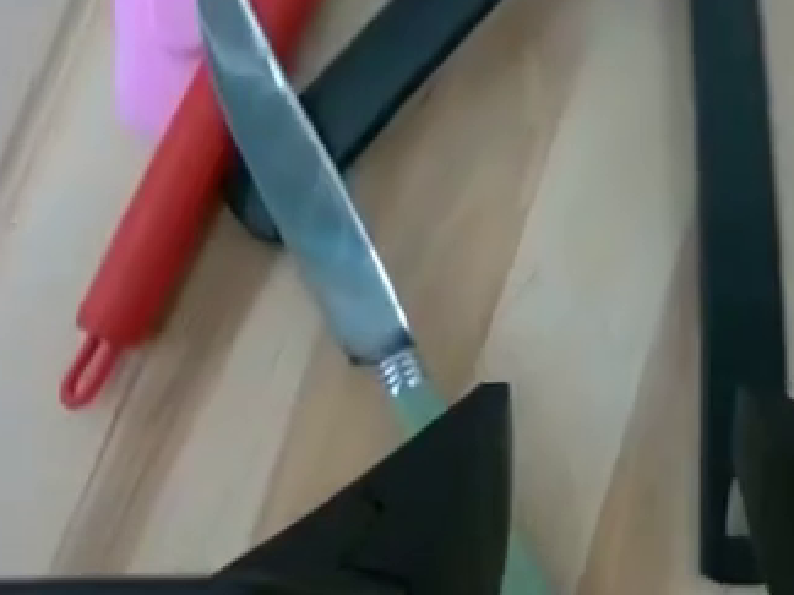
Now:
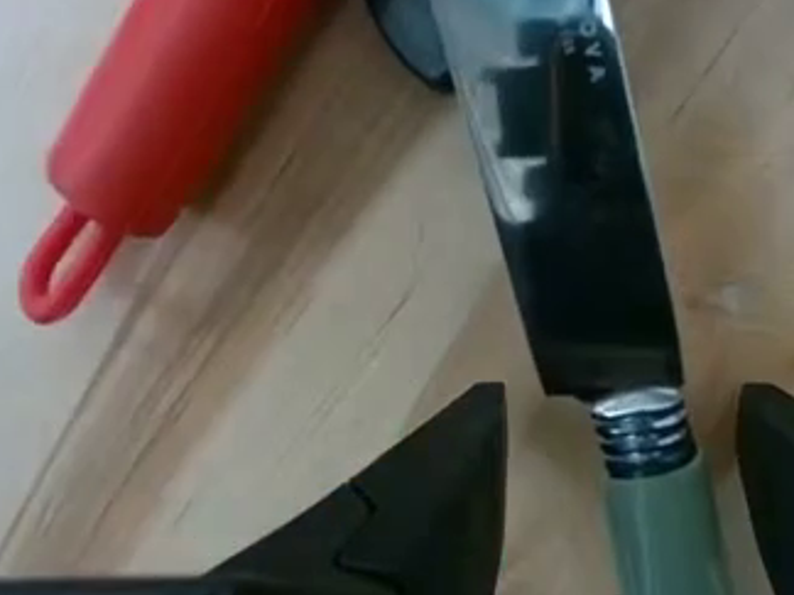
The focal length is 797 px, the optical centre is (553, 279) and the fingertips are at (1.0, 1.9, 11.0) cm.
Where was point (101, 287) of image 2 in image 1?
[104, 386]
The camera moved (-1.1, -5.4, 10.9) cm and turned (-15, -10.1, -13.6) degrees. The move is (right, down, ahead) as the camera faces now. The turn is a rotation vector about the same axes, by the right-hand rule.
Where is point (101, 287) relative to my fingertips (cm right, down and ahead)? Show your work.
Same point in image 1: (104, 386)
Lens distortion: small
With the camera's turn undone = (104, 386) rotated by (15, 10.1, 13.6) degrees = (281, 91)
Parallax in y = 91 − 287 = -196 px
Pixels from centre = 91 − 279 = -188 px
Depth = (focal length × move down − pixels from centre × move ahead) / parallax = (797 × (-5.4) − (-188) × 10.9) / (-196) = (-4303.8 − (-2049.2)) / (-196) = -2254.6 / (-196) = 11.5 cm
Right of the camera = (x − centre x) × depth / focal length = (101 − 553) × 11.5 / 797 = -6.5 cm
Down from the camera = (y − centre y) × depth / focal length = (287 − 279) × 11.5 / 797 = 0.1 cm
From the fingertips = (right, down, depth) − fingertips = (-6.5, 0.1, 11.5) − (1.0, 1.9, 11.0) = (-7.5, -1.8, 0.5) cm
Would closing now pinch that exact spot? no
